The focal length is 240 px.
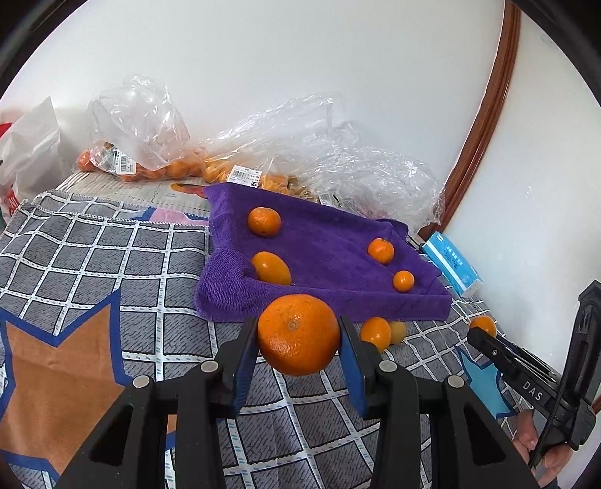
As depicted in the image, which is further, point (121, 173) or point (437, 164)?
point (437, 164)

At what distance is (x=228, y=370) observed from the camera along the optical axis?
0.232 feet

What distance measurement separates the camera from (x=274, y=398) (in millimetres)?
132

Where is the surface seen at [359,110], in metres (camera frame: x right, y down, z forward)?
(0.139, -0.320, 0.479)

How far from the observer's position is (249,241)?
0.27 metres

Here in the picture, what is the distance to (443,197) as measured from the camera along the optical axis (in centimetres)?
56.2

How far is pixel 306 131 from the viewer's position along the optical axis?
42.0cm

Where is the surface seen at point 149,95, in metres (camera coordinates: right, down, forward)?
(-0.182, -0.187, 0.200)

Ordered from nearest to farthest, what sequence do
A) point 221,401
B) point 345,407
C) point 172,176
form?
point 221,401
point 345,407
point 172,176

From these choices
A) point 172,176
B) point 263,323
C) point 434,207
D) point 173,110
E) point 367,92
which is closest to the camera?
point 263,323

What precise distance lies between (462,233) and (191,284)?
30.91 inches

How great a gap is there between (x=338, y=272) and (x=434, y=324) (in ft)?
0.54

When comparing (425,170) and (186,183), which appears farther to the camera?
(425,170)

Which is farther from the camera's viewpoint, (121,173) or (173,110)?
(121,173)

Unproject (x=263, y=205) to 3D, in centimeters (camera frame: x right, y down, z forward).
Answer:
(-5.4, -5.7, 33.7)

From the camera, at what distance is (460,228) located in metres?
0.65

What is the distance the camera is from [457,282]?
0.42 m

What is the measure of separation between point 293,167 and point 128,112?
311 millimetres

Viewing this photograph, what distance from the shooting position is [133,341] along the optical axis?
0.390ft

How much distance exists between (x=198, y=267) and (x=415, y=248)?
1.559ft

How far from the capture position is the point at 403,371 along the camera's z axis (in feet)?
0.23

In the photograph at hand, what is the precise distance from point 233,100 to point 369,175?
31.1cm

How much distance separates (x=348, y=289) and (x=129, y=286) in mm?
235
